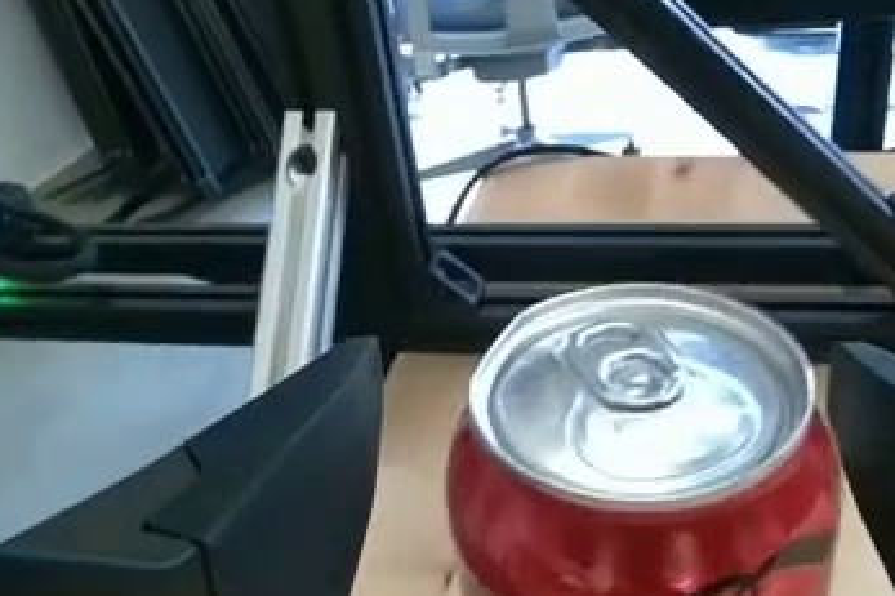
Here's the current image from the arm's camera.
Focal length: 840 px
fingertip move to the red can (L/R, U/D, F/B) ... right 0.1 inches, then down 0.4 inches, then back 0.3 inches
